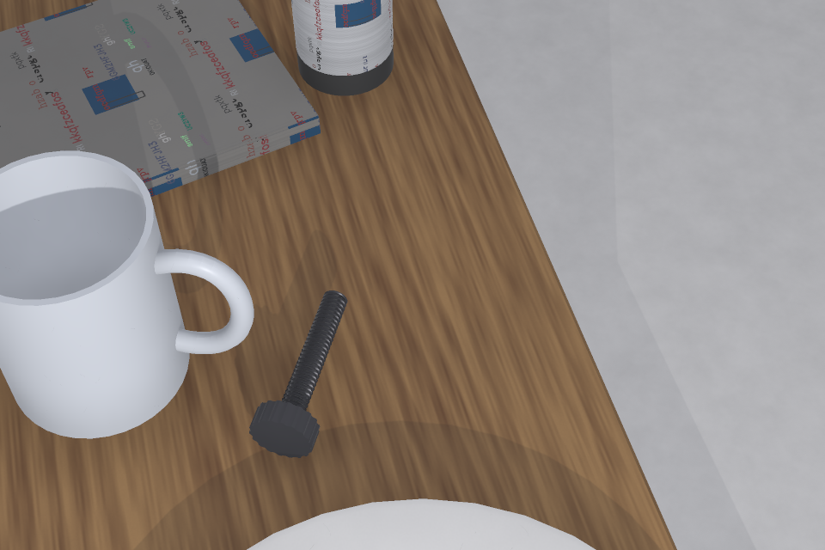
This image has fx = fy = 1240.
**Ranking the bolt seen at 290,415 and pixel 172,11 by distance from the camera, which comes out farther?**
Pixel 172,11

**Give me the direct distance from the bolt seen at 290,415 to the mug seen at 108,326. No need to be exact.**
Around 85 millimeters

**is pixel 153,123 closer than 300 millimeters to the camera
(yes/no)**
No

**Note to self: check how much farther pixel 250,116 is from the camera than the mug seen at 108,326. No need to be exact.**
Around 161 millimeters

**i need the depth for pixel 172,239
No need to be exact.**
Around 624 millimeters

